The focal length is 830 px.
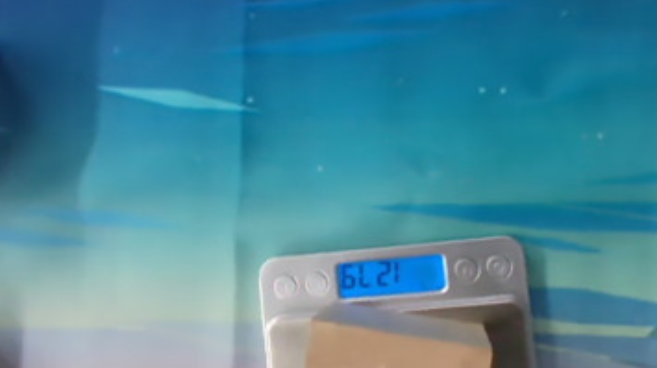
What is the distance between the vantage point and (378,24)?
343mm

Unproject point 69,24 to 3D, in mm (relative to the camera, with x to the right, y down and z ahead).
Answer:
(-109, -67, 361)

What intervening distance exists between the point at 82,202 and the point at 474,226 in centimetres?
16.4

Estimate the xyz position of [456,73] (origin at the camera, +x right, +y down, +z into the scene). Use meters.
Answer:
(0.052, -0.045, 0.337)

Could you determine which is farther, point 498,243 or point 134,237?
point 134,237

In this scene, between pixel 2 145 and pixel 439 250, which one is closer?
pixel 439 250

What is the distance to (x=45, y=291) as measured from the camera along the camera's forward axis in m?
0.358

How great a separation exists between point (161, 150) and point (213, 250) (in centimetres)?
4.7

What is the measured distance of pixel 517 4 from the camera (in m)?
0.335

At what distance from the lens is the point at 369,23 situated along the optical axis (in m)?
0.343

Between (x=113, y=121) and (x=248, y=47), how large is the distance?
65 mm

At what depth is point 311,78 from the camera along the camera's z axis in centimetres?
34.6

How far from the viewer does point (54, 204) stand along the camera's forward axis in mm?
359

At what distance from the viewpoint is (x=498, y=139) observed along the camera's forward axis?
0.334 m

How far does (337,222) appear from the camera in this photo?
1.121 feet

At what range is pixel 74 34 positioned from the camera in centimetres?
36.1

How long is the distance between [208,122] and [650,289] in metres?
0.191

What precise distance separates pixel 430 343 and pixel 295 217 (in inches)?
3.73

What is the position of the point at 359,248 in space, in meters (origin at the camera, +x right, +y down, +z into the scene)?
(0.013, 0.026, 0.340)

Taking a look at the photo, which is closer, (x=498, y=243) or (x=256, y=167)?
(x=498, y=243)

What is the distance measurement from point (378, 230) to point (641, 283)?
4.18 inches
